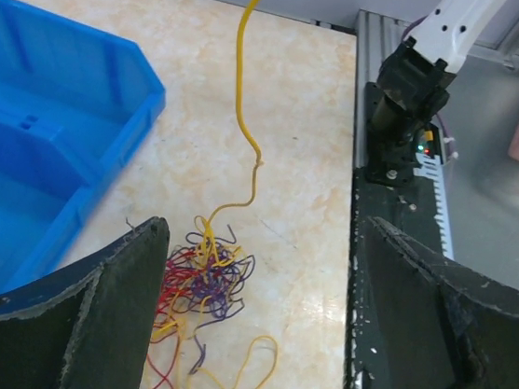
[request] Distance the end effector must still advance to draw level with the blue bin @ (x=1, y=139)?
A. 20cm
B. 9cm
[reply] A. 20cm
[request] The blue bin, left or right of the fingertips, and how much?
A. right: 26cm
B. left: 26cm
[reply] B. left: 26cm
